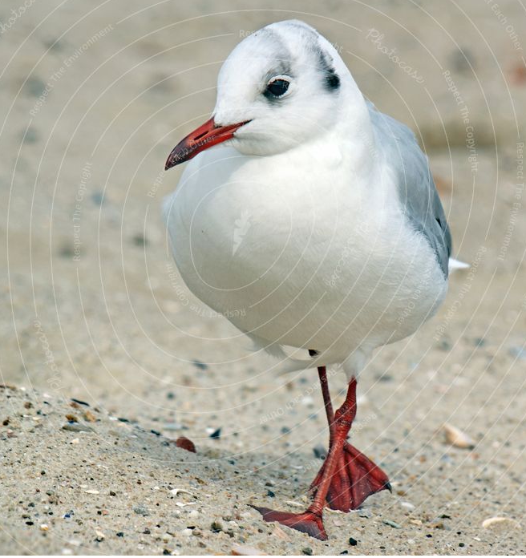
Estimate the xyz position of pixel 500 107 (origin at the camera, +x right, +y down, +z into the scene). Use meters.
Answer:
(2.43, -1.76, 10.36)

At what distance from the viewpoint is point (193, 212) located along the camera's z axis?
14.0 ft

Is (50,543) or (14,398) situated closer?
(50,543)

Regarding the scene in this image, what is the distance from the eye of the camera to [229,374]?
716 cm

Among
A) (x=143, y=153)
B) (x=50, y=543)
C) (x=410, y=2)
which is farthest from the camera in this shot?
(x=410, y=2)

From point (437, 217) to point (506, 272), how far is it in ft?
12.0

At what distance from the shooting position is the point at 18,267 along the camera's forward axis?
7.63 m

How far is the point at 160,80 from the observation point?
10743 mm

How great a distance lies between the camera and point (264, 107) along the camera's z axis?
400 cm

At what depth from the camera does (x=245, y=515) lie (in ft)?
14.9

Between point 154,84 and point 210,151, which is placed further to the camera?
point 154,84

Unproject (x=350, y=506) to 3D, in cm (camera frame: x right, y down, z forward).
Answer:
(44, 114, 514)

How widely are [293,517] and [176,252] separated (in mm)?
1322

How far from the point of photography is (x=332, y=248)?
4.14 meters

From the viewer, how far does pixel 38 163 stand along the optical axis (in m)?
9.51

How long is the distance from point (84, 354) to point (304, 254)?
3.09 meters

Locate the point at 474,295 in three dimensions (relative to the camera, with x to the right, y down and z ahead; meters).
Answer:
(1.75, 0.14, 8.43)

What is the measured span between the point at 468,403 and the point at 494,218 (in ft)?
9.79

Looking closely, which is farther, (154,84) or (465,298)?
(154,84)

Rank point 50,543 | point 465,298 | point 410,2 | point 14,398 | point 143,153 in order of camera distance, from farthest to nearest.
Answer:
point 410,2
point 143,153
point 465,298
point 14,398
point 50,543

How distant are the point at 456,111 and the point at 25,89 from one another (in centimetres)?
449

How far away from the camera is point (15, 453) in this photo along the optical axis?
461cm

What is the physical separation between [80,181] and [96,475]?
5.28 m
